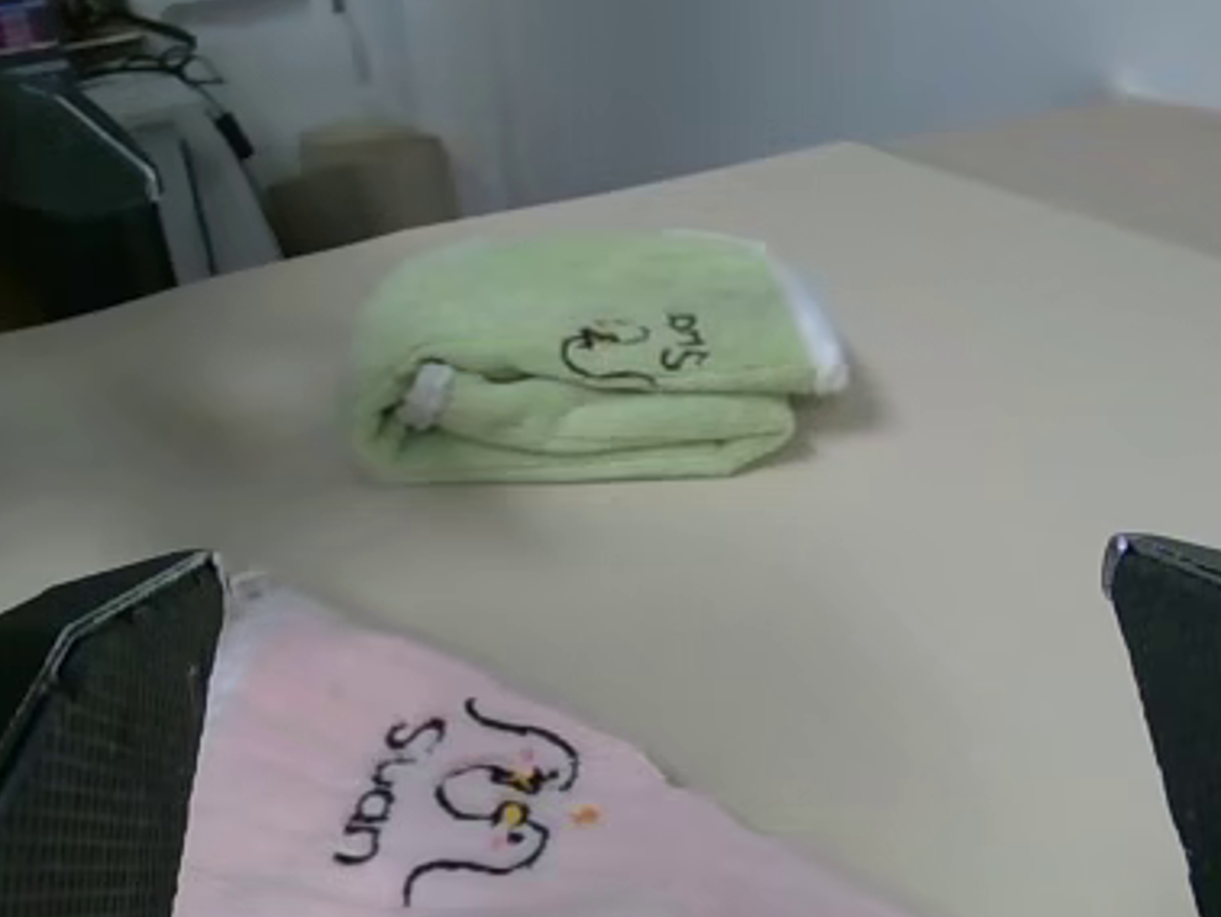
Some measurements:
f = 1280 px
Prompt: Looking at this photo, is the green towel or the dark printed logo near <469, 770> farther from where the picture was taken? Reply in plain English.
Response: The green towel lies farther out.

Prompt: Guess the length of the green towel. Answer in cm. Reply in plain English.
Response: Estimated 16.6 centimeters.

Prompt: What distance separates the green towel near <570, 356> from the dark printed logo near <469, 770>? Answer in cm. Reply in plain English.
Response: Straight line: 17.4 centimeters.

